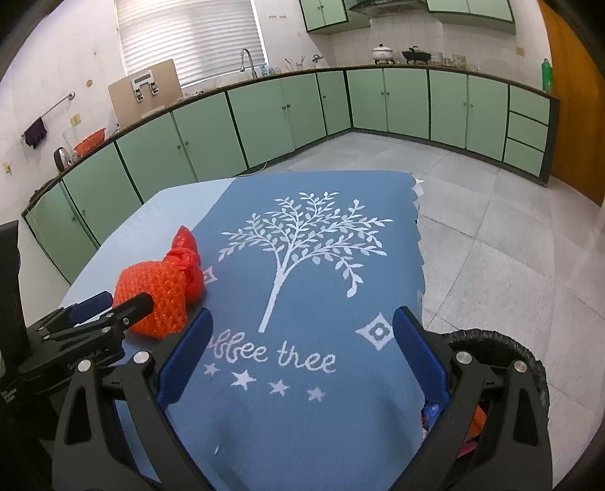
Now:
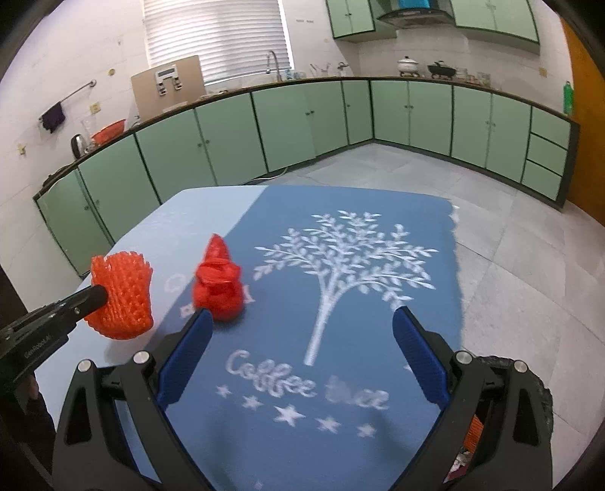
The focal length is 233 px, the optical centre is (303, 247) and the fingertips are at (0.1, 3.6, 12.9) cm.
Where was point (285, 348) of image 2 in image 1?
[242, 319]
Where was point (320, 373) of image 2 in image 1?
[272, 339]
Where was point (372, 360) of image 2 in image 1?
[322, 325]
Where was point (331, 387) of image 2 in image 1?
[283, 352]
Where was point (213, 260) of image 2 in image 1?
[177, 249]
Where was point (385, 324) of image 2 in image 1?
[336, 290]
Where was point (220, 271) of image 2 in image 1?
[180, 259]
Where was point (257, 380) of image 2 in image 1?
[216, 348]
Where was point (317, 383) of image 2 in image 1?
[269, 349]
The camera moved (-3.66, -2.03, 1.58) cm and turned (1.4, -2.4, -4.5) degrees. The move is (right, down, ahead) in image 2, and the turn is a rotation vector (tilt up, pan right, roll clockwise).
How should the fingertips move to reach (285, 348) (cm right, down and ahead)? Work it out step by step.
Match in image 1: (242, 319)
Lens distortion: too large to triangulate
Depth ≈ 18.0 cm
Right of the camera ≈ -1.5 cm
Down from the camera ≈ 8.4 cm
From the fingertips = (right, down, depth) − fingertips = (-1.5, 8.4, 18.0) − (0.1, 3.6, 12.9) = (-1.6, 4.8, 5.1) cm
Is that point where the fingertips would close? no
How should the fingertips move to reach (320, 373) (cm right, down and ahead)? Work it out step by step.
Match in image 1: (272, 339)
Lens distortion: too large to triangulate
Depth ≈ 15.8 cm
Right of the camera ≈ 1.3 cm
Down from the camera ≈ 9.6 cm
From the fingertips = (right, down, depth) − fingertips = (1.3, 9.6, 15.8) − (0.1, 3.6, 12.9) = (1.2, 6.0, 2.9) cm
Is that point where the fingertips would close? no
